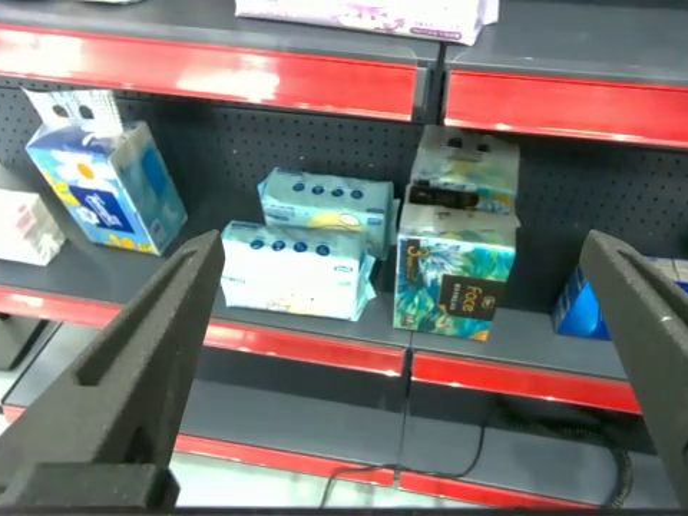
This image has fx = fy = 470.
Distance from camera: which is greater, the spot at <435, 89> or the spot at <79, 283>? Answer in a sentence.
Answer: Depth comparison of the spot at <435, 89> and the spot at <79, 283>: the farther is the spot at <79, 283>.
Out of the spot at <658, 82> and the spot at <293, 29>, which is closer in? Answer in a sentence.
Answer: Of the spot at <658, 82> and the spot at <293, 29>, the shallower in depth is the spot at <658, 82>.
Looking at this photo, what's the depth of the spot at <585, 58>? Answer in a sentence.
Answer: By my estimate, the spot at <585, 58> is 13.3 inches from the camera.
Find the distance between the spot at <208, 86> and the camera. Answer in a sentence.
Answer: The spot at <208, 86> appears at a camera distance of 15.2 inches.
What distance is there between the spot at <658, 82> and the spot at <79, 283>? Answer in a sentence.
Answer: distance from the spot at <658, 82> to the spot at <79, 283> is roughly 30.9 inches
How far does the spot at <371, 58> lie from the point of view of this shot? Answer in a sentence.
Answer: Measured from the camera, the spot at <371, 58> is 13.9 inches away.
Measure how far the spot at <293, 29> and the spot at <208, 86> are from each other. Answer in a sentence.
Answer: The spot at <293, 29> and the spot at <208, 86> are 3.2 inches apart.
